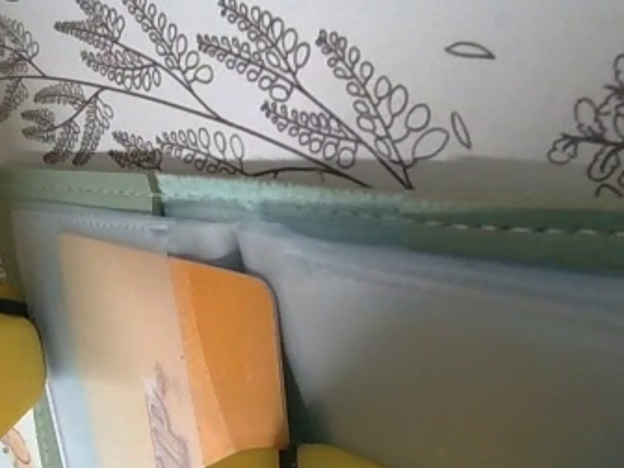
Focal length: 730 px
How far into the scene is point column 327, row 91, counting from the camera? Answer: about 3.3 inches
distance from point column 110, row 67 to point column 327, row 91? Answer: about 1.6 inches
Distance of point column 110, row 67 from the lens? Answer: about 4.2 inches
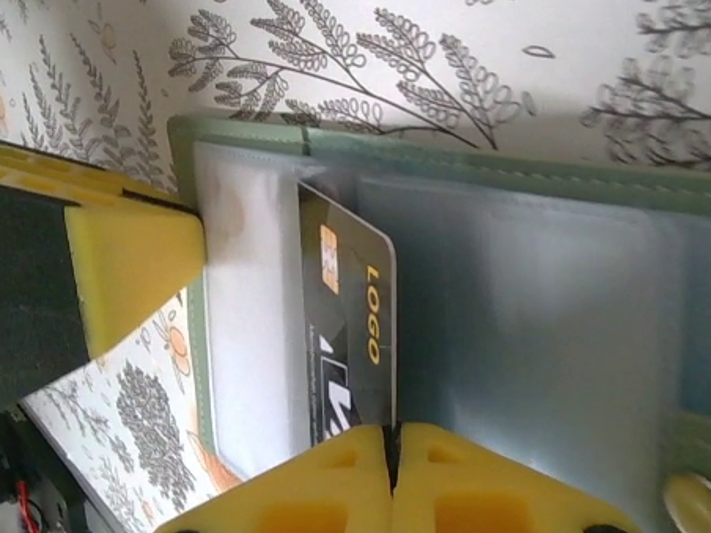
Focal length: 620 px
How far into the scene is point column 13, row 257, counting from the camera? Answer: about 5.0 inches
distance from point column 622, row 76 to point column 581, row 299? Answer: about 1.3 inches
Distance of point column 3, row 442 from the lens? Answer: about 15.9 inches
